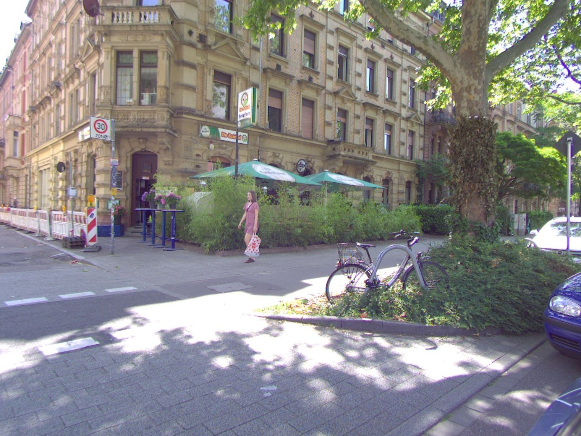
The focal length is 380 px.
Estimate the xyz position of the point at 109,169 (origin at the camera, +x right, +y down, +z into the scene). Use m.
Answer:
(-7.68, -1.99, 15.60)

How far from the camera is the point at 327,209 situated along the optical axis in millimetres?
12309

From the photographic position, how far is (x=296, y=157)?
68.1 feet

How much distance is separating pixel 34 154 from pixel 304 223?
2508cm

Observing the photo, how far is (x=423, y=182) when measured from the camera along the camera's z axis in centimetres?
3056

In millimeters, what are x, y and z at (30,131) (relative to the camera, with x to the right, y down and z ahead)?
(-20938, -6694, 29058)

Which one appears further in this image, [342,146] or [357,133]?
[357,133]

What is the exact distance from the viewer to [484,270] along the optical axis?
19.0 feet

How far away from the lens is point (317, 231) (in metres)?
13.1

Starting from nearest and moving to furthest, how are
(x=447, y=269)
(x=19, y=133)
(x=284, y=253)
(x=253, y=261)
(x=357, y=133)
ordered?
1. (x=447, y=269)
2. (x=253, y=261)
3. (x=284, y=253)
4. (x=357, y=133)
5. (x=19, y=133)

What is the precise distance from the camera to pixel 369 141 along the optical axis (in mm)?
26489

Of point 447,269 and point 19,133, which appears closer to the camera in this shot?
point 447,269

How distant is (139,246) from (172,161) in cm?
485

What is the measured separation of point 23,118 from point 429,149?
3496 cm

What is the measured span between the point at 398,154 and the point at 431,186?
5.63 meters

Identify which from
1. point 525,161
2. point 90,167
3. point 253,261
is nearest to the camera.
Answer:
point 253,261

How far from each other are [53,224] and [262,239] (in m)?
9.45

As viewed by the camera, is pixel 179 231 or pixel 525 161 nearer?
pixel 179 231

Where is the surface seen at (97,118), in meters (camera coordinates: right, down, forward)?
(-5.27, -2.62, 9.98)

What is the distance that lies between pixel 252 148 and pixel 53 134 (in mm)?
14424

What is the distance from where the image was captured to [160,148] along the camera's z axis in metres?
15.7

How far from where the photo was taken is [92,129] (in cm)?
987

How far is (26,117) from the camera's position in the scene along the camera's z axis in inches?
1213
